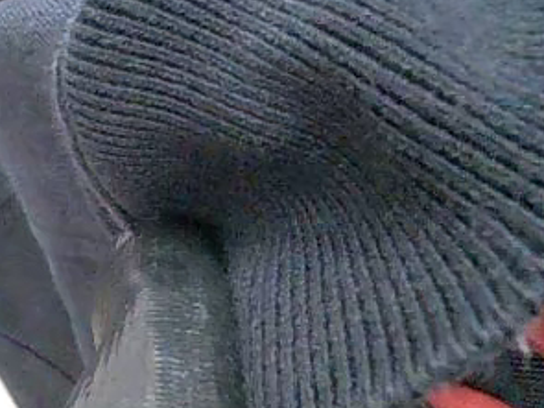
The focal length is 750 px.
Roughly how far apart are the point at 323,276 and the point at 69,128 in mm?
35

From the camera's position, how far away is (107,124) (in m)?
0.07

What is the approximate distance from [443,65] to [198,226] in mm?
31

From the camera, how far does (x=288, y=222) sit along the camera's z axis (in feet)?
0.22

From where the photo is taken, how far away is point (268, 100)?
6.6cm

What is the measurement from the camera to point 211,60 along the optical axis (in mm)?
68

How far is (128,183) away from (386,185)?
0.03m

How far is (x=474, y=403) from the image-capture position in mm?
86

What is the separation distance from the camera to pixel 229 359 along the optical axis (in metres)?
0.06

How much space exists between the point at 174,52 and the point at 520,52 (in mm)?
29

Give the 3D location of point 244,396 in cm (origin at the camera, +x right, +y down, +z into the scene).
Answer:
(-0.2, 1.5, 6.0)

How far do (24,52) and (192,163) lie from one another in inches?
2.20

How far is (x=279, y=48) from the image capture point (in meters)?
0.06

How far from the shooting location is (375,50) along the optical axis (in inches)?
2.33

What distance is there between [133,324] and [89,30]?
0.03 meters

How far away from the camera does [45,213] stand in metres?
0.13

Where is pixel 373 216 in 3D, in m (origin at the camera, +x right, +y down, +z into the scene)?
(0.008, 0.001, 0.060)

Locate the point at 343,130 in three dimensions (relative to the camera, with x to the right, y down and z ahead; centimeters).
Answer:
(0.6, -0.6, 6.2)
